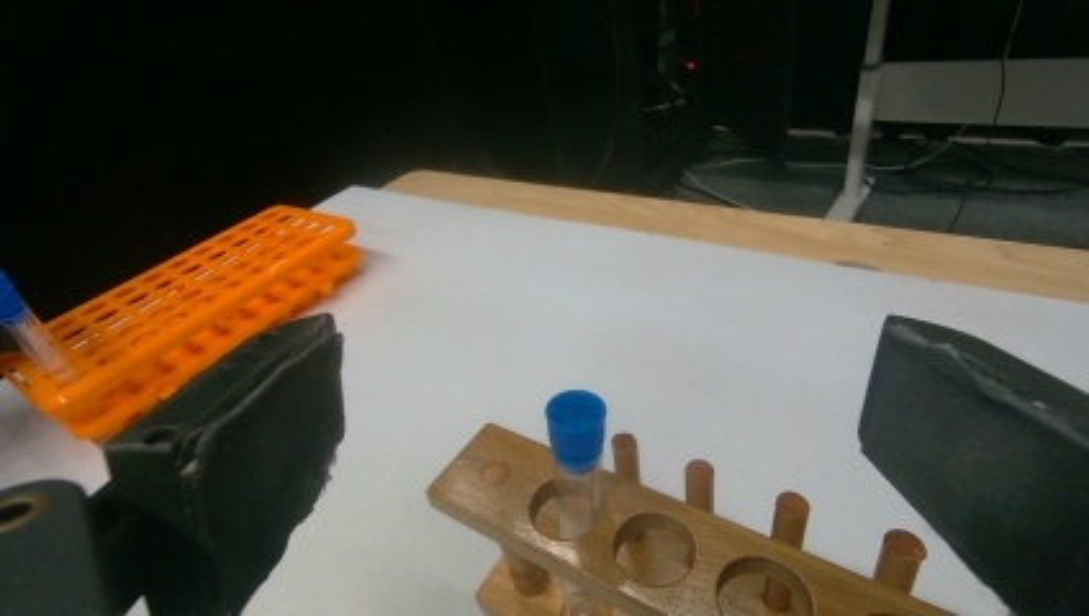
Width of the blue cap near column 576, row 406 please. In inches, please.
Answer:
0.5
